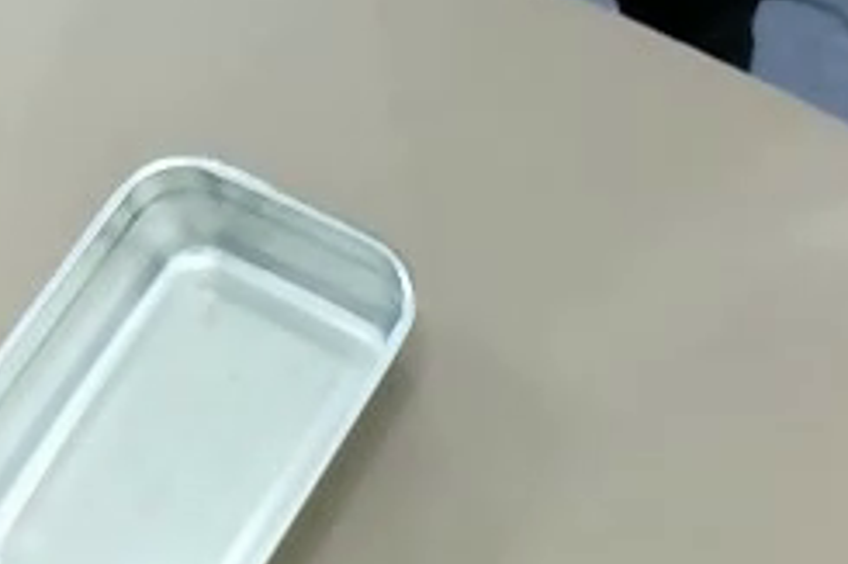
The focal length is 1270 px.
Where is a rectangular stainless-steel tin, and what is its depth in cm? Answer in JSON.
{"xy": [136, 448], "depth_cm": 49.1}
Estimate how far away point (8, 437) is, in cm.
48.8
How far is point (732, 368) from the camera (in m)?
0.496
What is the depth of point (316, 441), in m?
0.489
